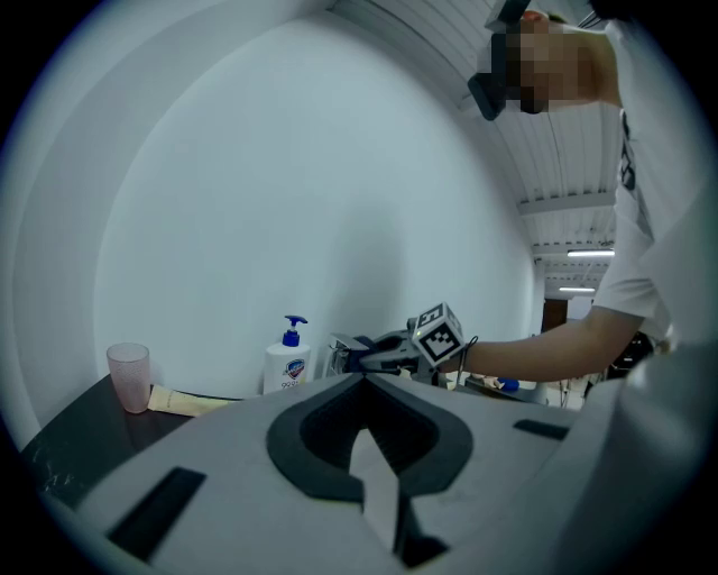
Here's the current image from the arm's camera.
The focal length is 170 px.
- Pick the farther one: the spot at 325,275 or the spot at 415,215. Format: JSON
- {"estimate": "spot at 415,215"}
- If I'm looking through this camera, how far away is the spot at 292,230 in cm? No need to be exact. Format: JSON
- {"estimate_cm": 35}
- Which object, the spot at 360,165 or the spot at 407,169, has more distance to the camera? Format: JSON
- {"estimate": "spot at 407,169"}
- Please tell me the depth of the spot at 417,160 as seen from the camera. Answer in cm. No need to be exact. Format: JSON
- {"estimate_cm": 56}
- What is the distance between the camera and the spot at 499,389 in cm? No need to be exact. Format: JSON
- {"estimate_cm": 72}
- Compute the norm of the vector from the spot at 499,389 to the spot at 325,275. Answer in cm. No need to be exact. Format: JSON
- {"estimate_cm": 112}
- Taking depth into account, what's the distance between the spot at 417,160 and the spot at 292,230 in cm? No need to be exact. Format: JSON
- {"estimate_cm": 58}
